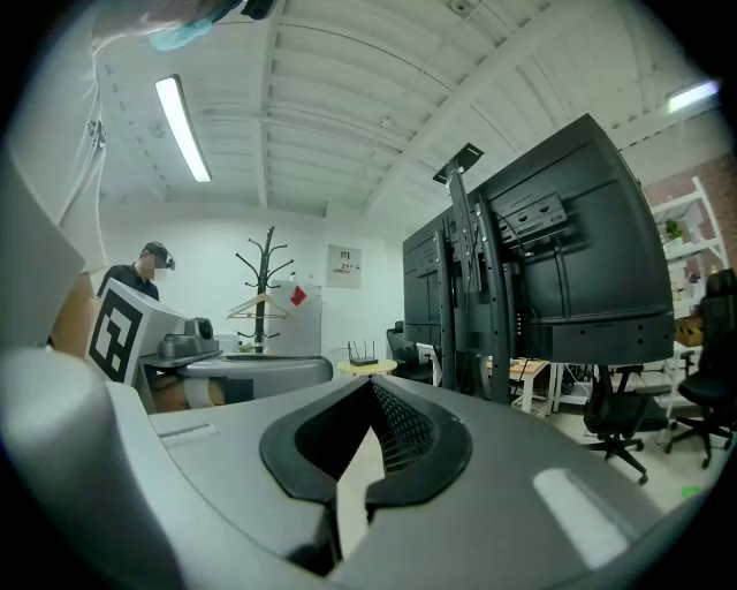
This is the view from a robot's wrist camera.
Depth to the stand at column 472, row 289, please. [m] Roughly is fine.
0.53
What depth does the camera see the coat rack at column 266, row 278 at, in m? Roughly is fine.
1.00
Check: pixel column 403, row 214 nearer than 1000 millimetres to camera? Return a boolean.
False
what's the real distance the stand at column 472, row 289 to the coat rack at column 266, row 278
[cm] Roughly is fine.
112
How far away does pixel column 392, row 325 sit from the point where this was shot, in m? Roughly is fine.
2.45
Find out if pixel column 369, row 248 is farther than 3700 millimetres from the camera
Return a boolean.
False
